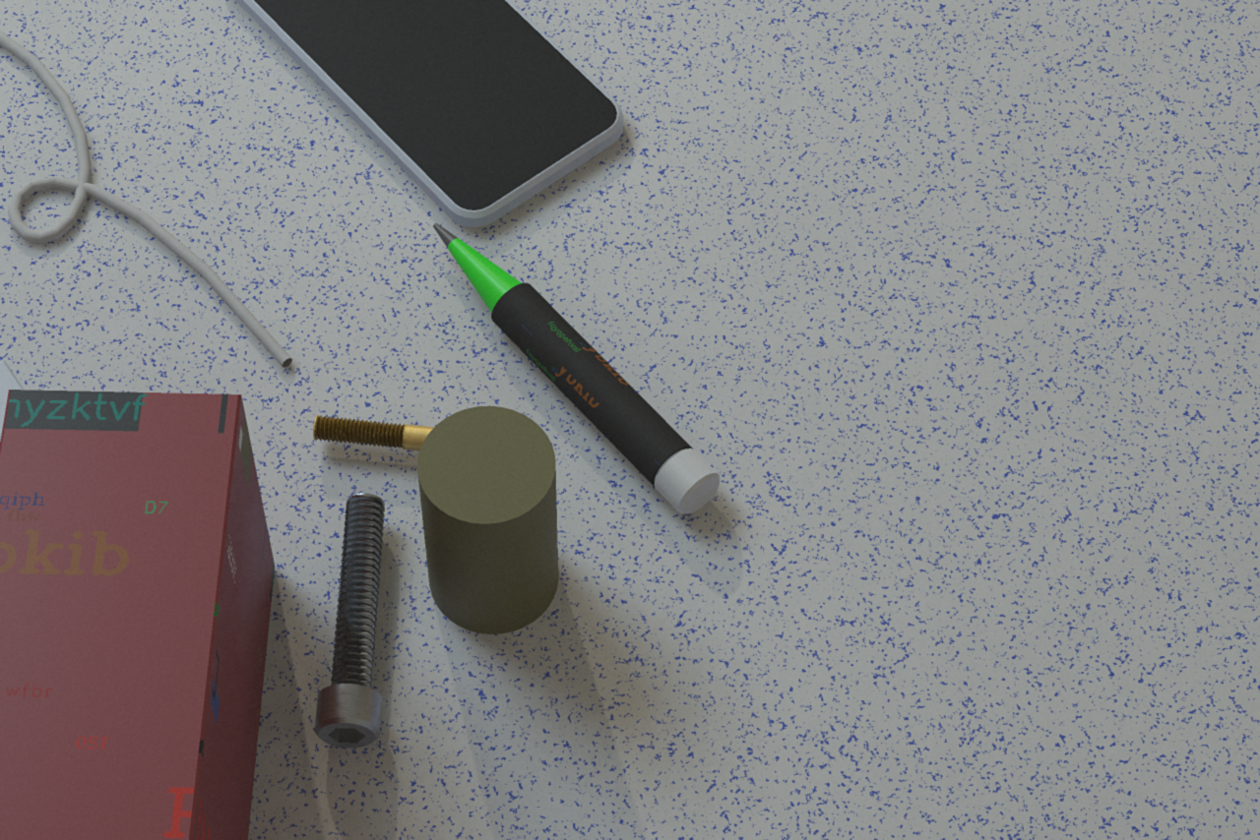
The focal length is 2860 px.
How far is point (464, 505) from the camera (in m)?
0.79
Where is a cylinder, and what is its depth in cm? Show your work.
Location: (489, 518)
Edge pixels: (423, 522), (556, 518)
Apparent size = √((556 - 423)² + (522 - 518)²) = 133 px
Real size ≈ 3.8 cm
Distance from the camera = focal length × real size / apparent size = 2860 × 3.8 / 133 = 81.7 cm
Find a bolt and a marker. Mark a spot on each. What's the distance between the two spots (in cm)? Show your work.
Bolt: at (354, 631), depth ≈ 82.7 cm
Marker: at (589, 382), depth ≈ 87.2 cm
Difference across the image ≈ 9.9 cm
Depth difference = 87.2 - 82.7 = 4.5 cm
Distance = √(difference across the image² + depth difference²) = √(9.9² + 4.5²) = 10.9 cm
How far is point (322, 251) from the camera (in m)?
0.92
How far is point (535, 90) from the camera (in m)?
0.94
